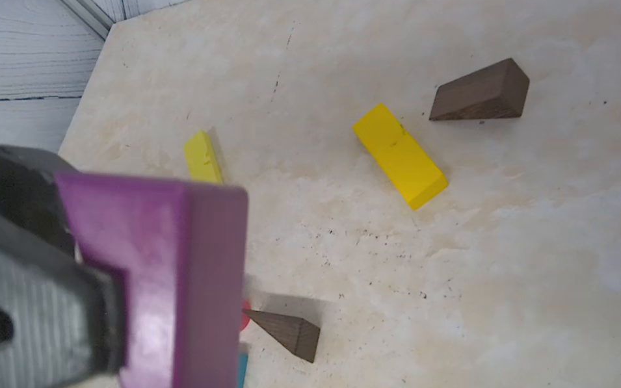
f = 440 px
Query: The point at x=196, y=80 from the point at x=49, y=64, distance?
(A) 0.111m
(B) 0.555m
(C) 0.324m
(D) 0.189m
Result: C
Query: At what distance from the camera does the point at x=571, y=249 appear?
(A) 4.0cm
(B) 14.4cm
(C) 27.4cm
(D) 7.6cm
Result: C
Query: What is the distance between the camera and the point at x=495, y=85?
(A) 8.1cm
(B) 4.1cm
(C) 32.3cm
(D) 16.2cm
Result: C
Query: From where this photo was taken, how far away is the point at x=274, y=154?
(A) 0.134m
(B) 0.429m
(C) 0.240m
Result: B
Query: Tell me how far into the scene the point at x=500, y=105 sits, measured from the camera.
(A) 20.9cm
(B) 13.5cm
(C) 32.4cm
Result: C
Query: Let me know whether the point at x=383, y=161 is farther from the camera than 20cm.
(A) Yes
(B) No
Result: A
